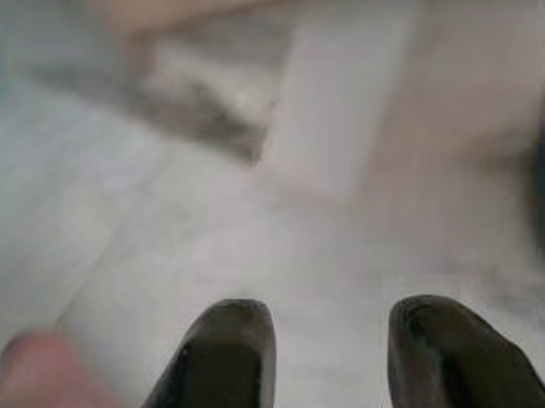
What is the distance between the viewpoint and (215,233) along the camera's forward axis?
2.197ft

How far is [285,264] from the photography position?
2.152 ft

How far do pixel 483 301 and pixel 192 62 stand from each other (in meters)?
0.383

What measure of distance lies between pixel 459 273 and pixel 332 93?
222 mm

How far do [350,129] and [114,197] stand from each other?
0.824 feet

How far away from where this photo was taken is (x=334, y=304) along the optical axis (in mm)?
643

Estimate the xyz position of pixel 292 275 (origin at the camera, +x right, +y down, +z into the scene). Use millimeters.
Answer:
(20, 73, 653)

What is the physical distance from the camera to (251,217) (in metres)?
0.670

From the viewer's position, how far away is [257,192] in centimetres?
67.4

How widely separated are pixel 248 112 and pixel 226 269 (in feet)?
0.531

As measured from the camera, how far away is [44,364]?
0.506m

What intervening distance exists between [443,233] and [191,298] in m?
0.257

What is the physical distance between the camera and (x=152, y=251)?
2.208 feet

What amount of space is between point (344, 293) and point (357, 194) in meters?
0.100

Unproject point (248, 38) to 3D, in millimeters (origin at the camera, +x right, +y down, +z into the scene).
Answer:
(-24, -169, 710)

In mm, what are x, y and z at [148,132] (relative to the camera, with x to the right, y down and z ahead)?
(-127, -72, 702)

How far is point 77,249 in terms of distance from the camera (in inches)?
27.05

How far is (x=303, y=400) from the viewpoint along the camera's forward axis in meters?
0.624
